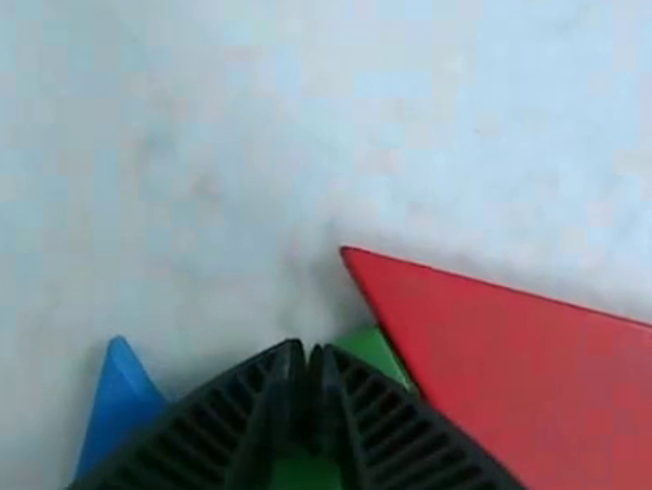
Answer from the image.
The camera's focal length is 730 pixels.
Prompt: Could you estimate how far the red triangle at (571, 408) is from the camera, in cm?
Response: Depth: 12.5 cm.

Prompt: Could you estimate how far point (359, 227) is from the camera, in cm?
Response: Depth: 13.5 cm.

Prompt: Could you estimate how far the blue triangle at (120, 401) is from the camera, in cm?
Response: Depth: 12.5 cm.

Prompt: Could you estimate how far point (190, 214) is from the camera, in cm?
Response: Depth: 13.6 cm.

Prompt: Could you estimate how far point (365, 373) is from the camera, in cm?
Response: Depth: 11.6 cm.

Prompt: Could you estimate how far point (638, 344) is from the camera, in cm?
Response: Depth: 12.5 cm.

